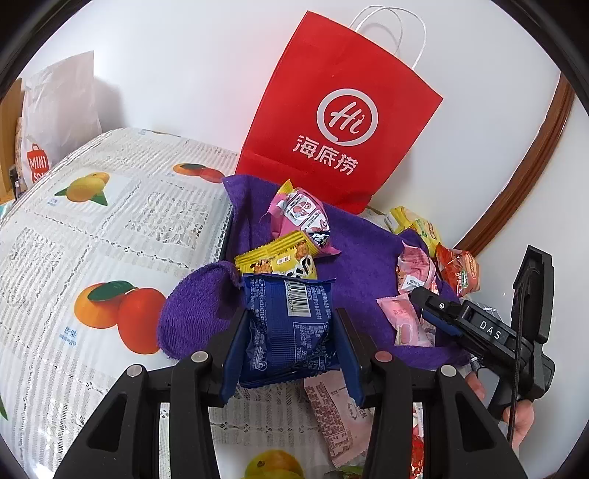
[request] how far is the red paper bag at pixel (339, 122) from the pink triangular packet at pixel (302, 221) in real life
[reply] 16.1 cm
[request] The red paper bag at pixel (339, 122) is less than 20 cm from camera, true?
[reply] no
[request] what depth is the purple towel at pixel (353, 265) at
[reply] 28.6 cm
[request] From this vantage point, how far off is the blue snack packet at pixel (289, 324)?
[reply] 10.7 cm
